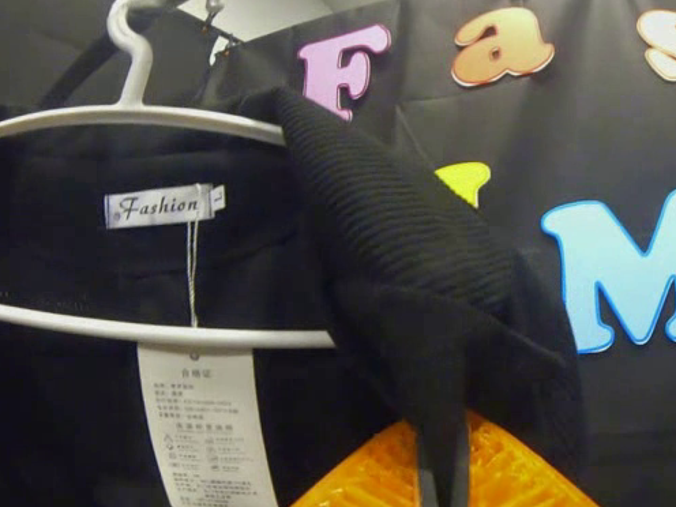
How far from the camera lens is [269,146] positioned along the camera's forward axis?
17.6cm

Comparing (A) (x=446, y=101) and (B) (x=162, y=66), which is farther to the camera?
(B) (x=162, y=66)

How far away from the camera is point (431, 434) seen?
0.365 feet

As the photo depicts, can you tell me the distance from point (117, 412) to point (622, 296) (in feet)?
2.336

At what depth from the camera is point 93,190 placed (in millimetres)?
176

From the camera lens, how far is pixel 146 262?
0.583 ft

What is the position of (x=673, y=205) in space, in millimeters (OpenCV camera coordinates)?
(557, -87, 570)

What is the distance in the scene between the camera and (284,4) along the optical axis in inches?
78.39

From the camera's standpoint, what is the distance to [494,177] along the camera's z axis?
760 millimetres

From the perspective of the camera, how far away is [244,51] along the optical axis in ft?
3.998

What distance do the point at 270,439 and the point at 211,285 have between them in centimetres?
7.7

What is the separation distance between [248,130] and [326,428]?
5.38 inches

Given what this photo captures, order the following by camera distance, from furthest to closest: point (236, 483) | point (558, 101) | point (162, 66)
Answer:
point (162, 66), point (558, 101), point (236, 483)

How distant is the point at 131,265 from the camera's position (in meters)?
0.177

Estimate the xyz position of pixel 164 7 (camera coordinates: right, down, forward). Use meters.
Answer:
(-0.096, -0.132, 0.174)

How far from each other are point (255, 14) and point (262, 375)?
2.204 m

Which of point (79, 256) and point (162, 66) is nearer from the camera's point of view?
point (79, 256)

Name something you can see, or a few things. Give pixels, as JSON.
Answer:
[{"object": "white hanger", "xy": [117, 113]}]
